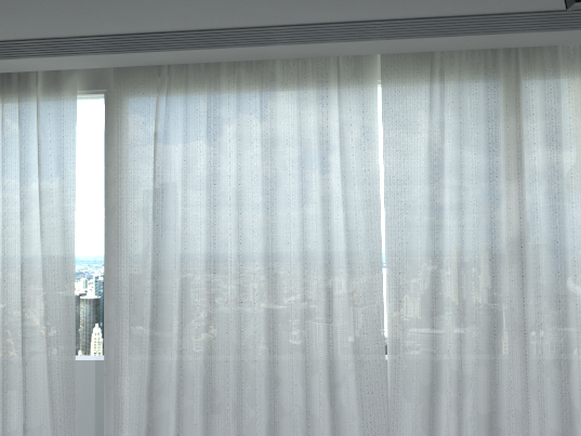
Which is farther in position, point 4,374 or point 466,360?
point 4,374

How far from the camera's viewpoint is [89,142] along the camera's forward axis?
4162 millimetres

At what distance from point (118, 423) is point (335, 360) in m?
0.93

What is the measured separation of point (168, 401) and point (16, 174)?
1.18 m

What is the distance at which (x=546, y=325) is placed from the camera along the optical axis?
12.1 ft

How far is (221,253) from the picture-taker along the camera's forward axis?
3870 mm

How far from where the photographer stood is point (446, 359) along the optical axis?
3746mm

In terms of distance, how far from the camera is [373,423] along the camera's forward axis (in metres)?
3.74

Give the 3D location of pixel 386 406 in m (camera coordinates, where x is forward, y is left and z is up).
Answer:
(3.73, -0.38, -0.73)

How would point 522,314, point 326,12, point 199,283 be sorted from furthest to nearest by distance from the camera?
1. point 199,283
2. point 522,314
3. point 326,12

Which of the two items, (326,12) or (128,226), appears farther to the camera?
(128,226)

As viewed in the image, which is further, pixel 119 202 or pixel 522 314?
pixel 119 202

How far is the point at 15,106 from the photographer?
13.6 feet

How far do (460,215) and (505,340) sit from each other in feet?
1.68

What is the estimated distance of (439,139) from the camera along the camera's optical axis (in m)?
3.72

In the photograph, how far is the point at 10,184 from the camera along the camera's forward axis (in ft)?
13.4

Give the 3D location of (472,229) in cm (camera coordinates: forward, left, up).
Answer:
(377, -72, -5)

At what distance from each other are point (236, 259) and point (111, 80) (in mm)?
977

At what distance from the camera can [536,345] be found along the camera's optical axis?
370 cm

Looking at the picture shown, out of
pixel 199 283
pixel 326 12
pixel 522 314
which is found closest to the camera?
pixel 326 12

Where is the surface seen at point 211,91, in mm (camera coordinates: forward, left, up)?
(3896, 322, 517)

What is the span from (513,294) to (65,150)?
76.5 inches

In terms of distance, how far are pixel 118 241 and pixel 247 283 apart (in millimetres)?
568
